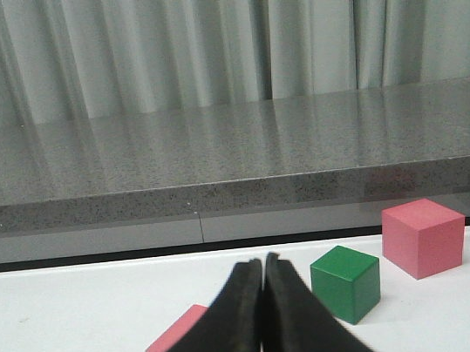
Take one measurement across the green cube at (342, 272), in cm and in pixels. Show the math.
True size ≈ 6.8 cm
Opposite edges: (324, 254), (374, 305)
Size in the image = √((374 - 324)² + (305 - 254)²) = 71 px
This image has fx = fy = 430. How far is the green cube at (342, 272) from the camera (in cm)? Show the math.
Distance from the camera = focal length · true size / size in the image = 430 · 6.8 / 71 = 41.2 cm
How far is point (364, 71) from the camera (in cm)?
112.6
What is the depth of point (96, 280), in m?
0.537
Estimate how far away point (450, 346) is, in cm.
36.5
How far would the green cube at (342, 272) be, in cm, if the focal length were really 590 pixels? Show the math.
Distance from the camera = focal length · true size / size in the image = 590 · 6.8 / 71 = 56.5 cm
